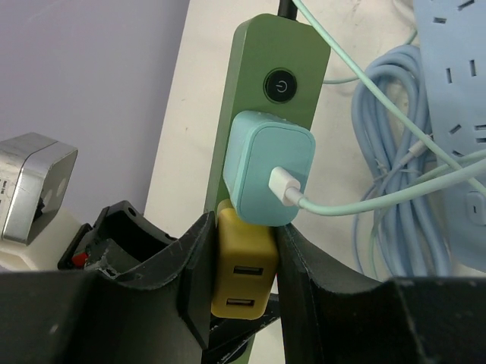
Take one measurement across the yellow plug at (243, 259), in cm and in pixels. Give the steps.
Real span: about 2.5 cm
Opposite edges: (218, 258), (278, 262)
Span in the image = sqrt((278 - 218)^2 + (262 - 258)^2) = 60 px
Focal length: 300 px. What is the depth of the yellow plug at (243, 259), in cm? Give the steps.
Distance = focal length * real span / span in the image = 300 * 2.5 / 60 = 12.5 cm
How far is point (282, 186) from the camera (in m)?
0.10
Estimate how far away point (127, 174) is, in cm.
55.5
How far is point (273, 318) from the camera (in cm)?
19.1
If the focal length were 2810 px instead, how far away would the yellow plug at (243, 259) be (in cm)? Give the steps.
Distance = focal length * real span / span in the image = 2810 * 2.5 / 60 = 117.1 cm
